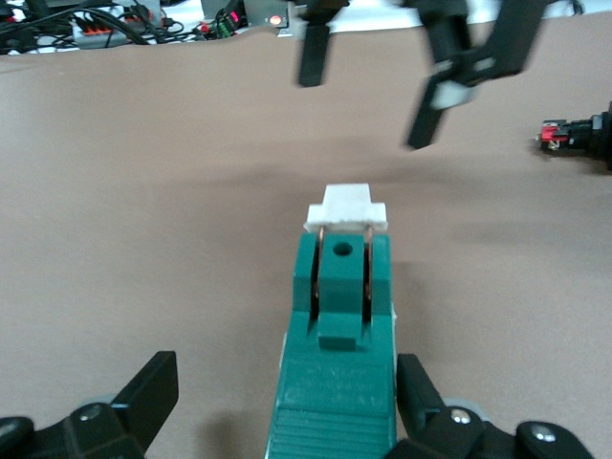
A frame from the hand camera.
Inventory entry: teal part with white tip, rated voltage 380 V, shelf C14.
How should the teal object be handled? Grip it firmly by its sides and avoid pressing on the white piece at its end.
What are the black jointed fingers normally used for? They are normally used to grasp and hold objects.
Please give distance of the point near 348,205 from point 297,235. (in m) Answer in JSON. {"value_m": 0.067}
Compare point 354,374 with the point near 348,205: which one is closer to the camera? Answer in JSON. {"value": "point 354,374"}
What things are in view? There are black gripper fingers, a held object, some cables and other equipment on a pale brown surface.
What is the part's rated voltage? The part's rated voltage is 380 V.
